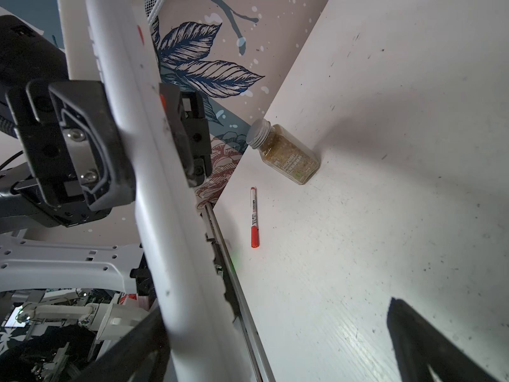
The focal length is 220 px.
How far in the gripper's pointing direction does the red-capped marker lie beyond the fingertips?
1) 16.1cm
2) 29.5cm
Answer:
2)
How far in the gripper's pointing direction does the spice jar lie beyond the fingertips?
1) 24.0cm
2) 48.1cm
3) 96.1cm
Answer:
1)
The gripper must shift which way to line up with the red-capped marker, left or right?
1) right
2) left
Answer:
2)
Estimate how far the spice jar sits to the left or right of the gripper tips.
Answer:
0.4cm right
